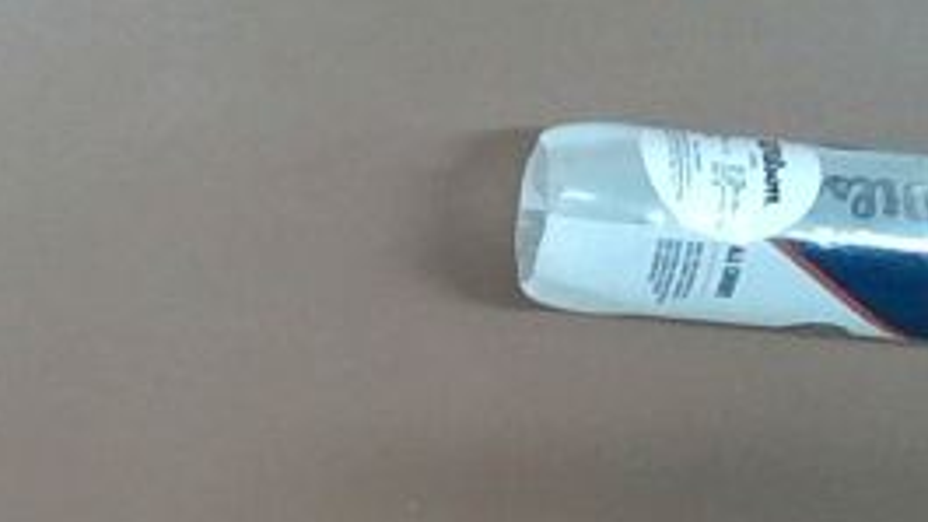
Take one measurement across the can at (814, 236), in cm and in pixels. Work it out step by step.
True size ≈ 7.0 cm
Edges: (806, 329), (823, 148)
Apparent size = √((823 - 806)² + (329 - 148)²) = 182 px
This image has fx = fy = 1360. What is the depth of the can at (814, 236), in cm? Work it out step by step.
Depth = focal length × true size / apparent size = 1360 × 7.0 / 182 = 52.3 cm
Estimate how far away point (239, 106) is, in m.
0.57
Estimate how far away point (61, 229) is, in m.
0.59
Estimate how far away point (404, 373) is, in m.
0.60
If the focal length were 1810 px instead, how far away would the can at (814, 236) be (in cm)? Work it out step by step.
Depth = focal length × true size / apparent size = 1810 × 7.0 / 182 = 69.6 cm
